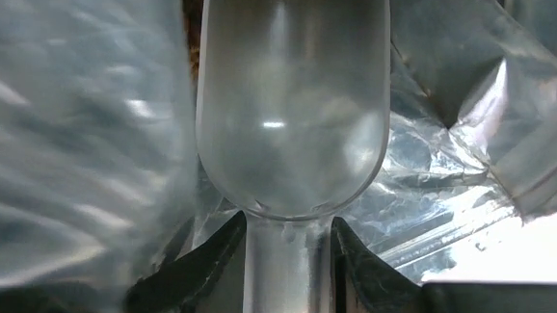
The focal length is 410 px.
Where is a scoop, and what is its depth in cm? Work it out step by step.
Position in the image: (294, 59)
Opposite edges: (206, 172), (376, 172)
Size in pixels = 376 - 206 = 170 px
Physical size ≈ 5.6 cm
Depth = focal length * physical size / size in pixels = 410 * 5.6 / 170 = 13.5 cm
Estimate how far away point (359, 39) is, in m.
0.140
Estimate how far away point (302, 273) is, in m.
0.130
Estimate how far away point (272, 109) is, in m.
0.138
